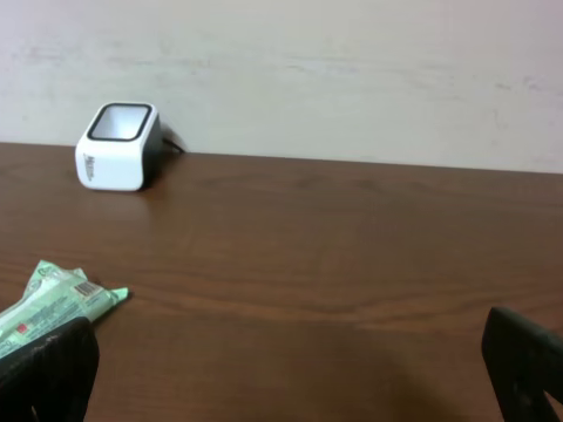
<question>Pick the nearer of point [521, 229] and point [279, 33].</question>
<answer>Point [521, 229].</answer>
<question>Pick the nearer of point [251, 118] and point [278, 225].</question>
<answer>Point [278, 225].</answer>
<question>Pick the nearer of point [459, 195] and point [298, 161].</question>
<answer>Point [459, 195].</answer>
<question>How much is the distance from point [278, 225] to point [298, 161]? Measure in cm.</question>
<answer>Approx. 18.6 centimeters.</answer>
